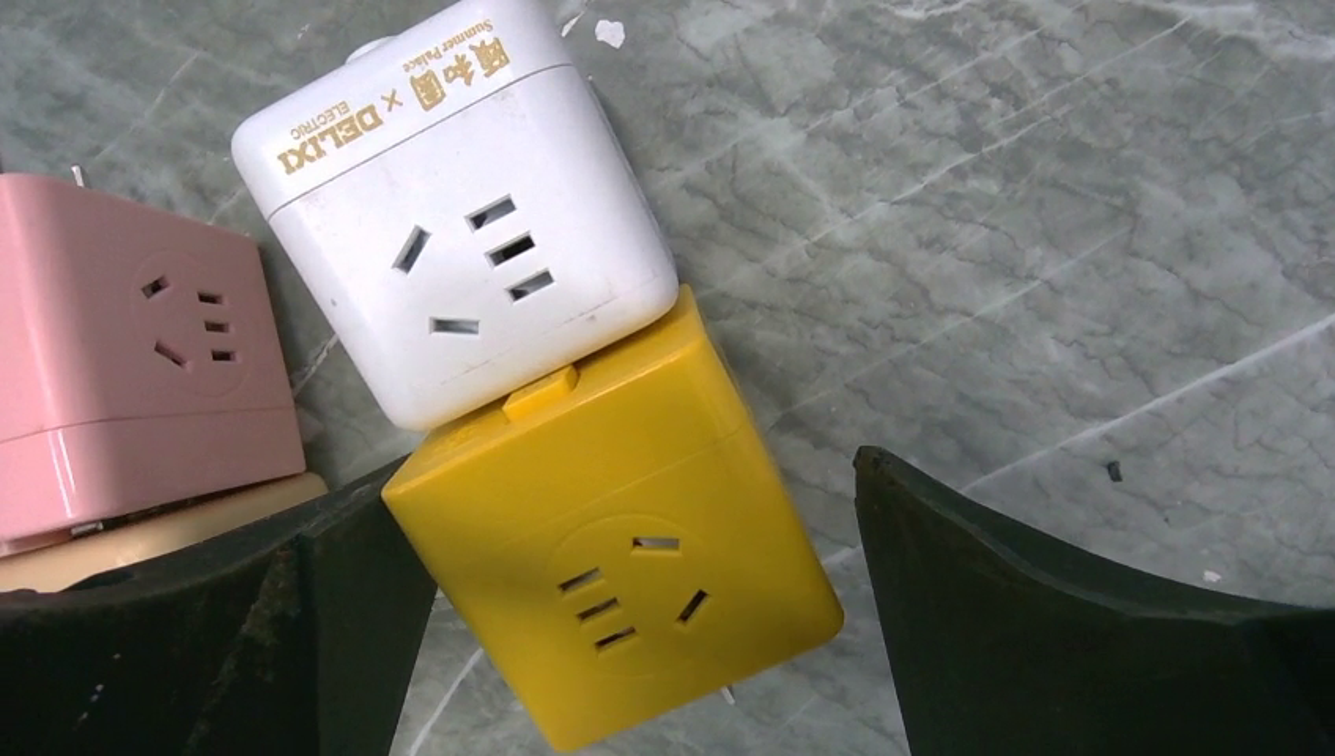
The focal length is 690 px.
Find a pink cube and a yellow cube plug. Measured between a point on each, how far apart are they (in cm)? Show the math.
Pink cube: pixel (145, 400), depth: about 12.0 cm
Yellow cube plug: pixel (591, 504), depth: about 11.0 cm
Difference across the image: about 8.3 cm
Depth difference = 12.0 - 11.0 = 1.0 cm
Straight-line distance = sqrt(difference across the image^2 + depth difference^2) = sqrt(8.3^2 + 1.0^2) = 8.4 cm
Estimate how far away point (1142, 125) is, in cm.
15.9
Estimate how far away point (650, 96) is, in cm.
16.1
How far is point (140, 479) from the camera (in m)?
0.116
